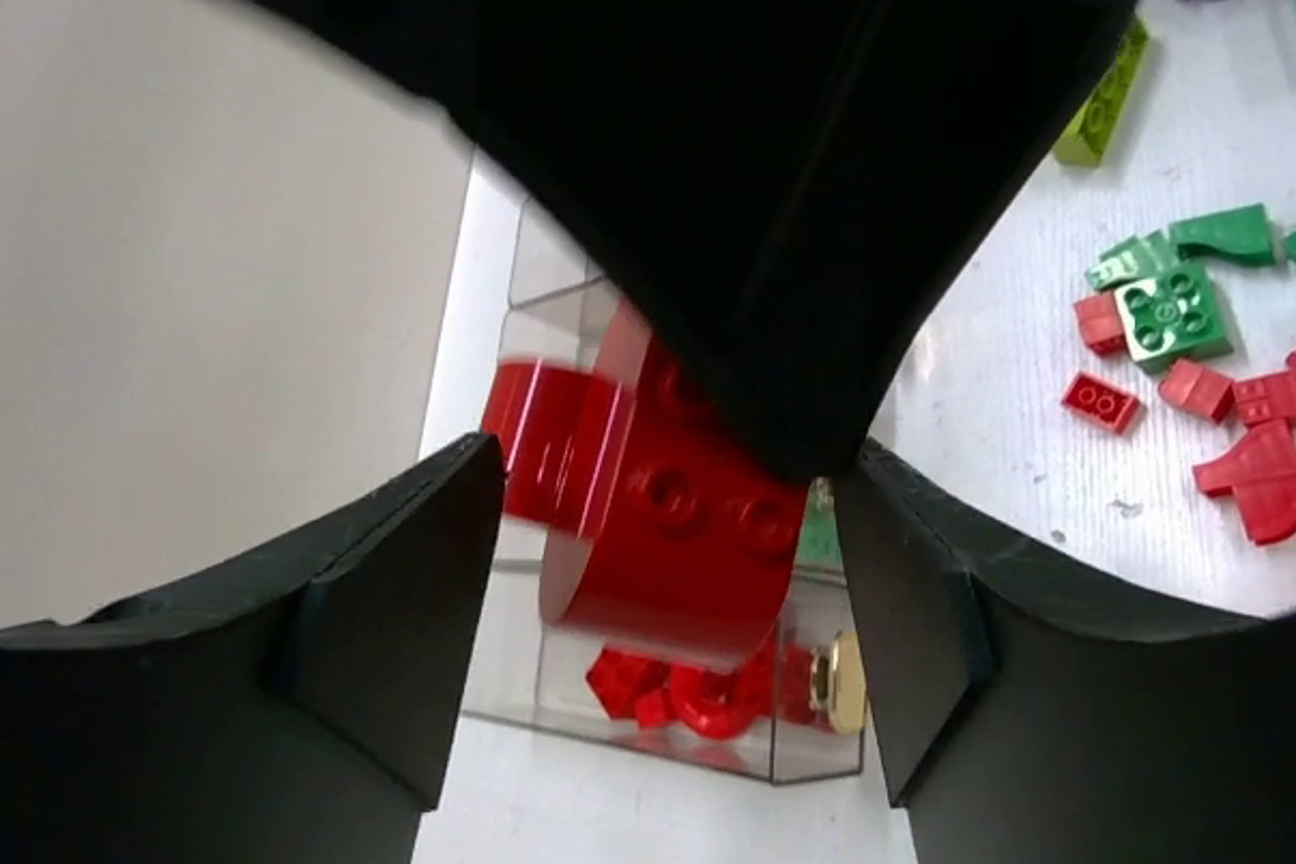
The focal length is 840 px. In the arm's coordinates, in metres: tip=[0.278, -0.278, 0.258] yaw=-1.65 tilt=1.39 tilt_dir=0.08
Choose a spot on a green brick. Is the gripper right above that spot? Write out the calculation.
Green brick: at (1082, 145)
Spot straight below the gripper: (660, 451)
Gap right in the picture ≈ 0.034 m
Gap up in the picture ≈ 0.183 m
Picture right, in the arm's axes = (cos(yaw), sin(yaw)) = (cos(-1.65), sin(-1.65)) = (-0.079, -0.997)
Picture up, in the arm's axes = (-sin(yaw), cos(yaw)) = (0.997, -0.079)
Move = gap right × picture right + gap up × picture up = 0.034 × (-0.079, -0.997) + 0.183 × (0.997, -0.079) = (0.180, -0.048) m
Goal = tip + move = (0.278, -0.278) + (0.180, -0.048) = (0.458, -0.326) m
Distance to move = √(0.180² + (-0.048)²) = 0.186 m
Lined up (within 0.02 m)? 0.186 ≥ 0.02, so no
